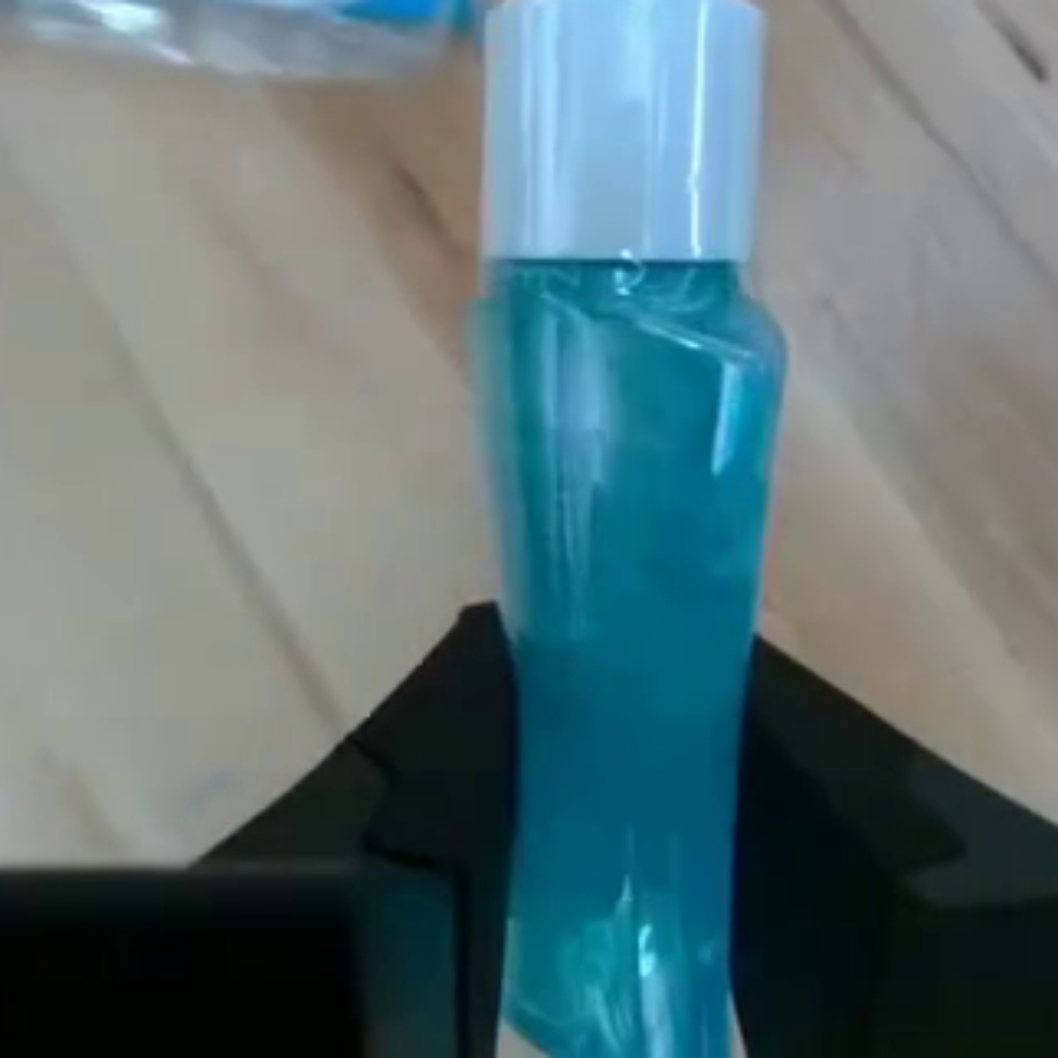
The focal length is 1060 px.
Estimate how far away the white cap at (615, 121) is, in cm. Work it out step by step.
Real span ≈ 2.0 cm
Edge pixels: (484, 119), (756, 124)
Apparent span = sqrt((756 - 484)^2 + (124 - 119)^2) = 272 px
Depth = focal length * real span / apparent span = 1060 * 2.0 / 272 = 7.8 cm
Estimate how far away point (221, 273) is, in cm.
16.9
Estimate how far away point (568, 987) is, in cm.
8.7
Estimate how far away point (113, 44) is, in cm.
17.3
